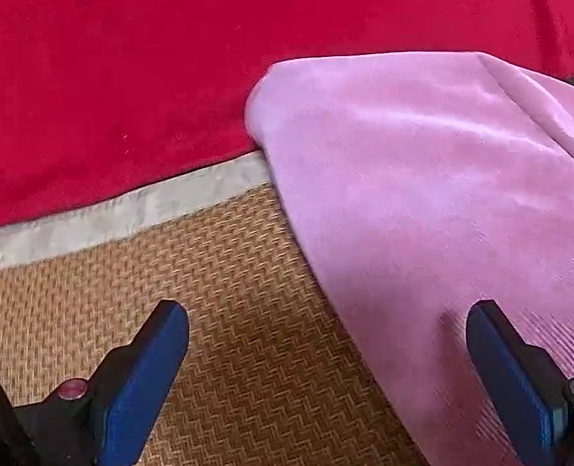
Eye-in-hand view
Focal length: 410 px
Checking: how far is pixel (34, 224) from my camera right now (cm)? 36.9 cm
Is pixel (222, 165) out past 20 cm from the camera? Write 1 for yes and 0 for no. 1
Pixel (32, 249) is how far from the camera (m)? 0.343 m
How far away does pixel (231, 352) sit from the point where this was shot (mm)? 245 mm
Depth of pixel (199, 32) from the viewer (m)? 0.360 m
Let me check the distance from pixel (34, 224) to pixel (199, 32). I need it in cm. 25.9 cm
